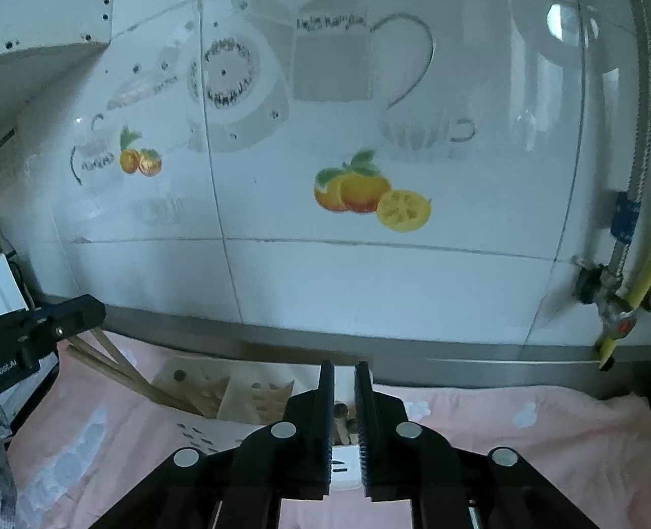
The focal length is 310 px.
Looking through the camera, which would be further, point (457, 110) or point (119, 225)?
point (119, 225)

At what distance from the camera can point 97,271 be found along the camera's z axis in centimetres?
38.2

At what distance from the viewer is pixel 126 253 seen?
13.83 inches

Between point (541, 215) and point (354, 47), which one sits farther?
point (541, 215)

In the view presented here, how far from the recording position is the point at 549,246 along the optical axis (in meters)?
0.239

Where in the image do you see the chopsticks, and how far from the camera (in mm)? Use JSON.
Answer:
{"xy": [112, 368], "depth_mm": 193}

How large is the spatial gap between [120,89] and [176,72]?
81 millimetres

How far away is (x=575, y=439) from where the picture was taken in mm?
254

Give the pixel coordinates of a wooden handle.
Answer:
(341,421)

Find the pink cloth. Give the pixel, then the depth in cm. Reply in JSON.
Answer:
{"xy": [545, 454], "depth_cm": 26.0}

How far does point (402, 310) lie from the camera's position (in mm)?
308

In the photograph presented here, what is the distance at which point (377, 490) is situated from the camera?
0.059m

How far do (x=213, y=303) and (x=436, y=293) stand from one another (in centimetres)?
25.3

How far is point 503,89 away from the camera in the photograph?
19.0cm

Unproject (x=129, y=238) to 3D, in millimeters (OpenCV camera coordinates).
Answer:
(-246, -38, 337)

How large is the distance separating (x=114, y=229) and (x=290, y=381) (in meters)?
0.293

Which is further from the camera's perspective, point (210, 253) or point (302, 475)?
point (210, 253)

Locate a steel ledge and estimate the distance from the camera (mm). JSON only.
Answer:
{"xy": [443, 347], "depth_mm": 310}

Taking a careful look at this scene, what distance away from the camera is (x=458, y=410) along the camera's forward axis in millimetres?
305

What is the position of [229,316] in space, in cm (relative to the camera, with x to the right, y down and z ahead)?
(-11.6, 6.2, 36.2)

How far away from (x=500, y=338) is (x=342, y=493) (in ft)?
0.798
